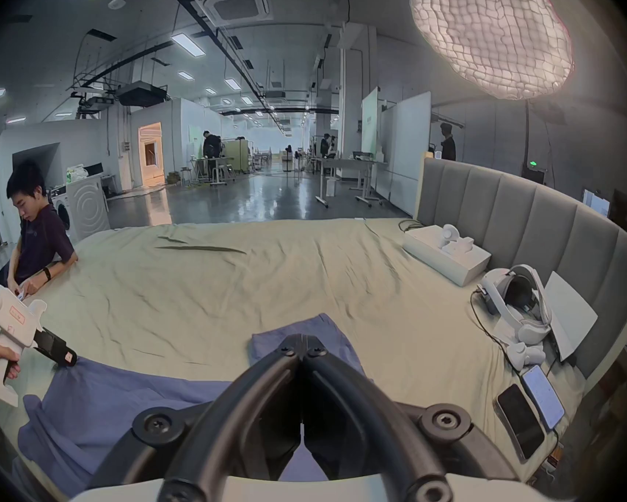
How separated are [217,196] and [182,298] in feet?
13.016

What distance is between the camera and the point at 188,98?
509.3 centimetres

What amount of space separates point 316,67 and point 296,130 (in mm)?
2426

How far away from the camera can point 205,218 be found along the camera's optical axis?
2.621 metres

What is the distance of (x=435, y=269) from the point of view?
2.006 feet

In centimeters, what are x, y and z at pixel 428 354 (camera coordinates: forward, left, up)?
(33.4, -22.5, -19.9)

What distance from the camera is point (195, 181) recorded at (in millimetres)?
5321

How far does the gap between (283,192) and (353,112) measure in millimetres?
3314

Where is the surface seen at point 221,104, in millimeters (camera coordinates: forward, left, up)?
(5573, 3112, 5103)

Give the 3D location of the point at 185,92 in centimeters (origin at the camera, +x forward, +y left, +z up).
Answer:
(485.7, 428.2, 546.0)

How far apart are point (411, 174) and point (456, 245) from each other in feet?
8.270

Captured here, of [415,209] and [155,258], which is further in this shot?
[415,209]

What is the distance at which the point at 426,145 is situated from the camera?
2.187m

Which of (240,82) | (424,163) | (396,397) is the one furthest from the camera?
(240,82)

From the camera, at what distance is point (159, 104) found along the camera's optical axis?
4477mm

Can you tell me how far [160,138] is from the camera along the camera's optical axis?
5089 mm

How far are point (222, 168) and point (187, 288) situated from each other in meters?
5.833

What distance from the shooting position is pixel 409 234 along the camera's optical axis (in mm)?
715

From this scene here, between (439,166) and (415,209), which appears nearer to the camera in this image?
(439,166)

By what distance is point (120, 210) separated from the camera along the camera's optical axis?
10.594 feet

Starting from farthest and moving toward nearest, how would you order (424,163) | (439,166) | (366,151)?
(366,151), (424,163), (439,166)

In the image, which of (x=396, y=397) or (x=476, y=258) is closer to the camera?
(x=396, y=397)

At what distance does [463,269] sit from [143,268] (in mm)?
1002
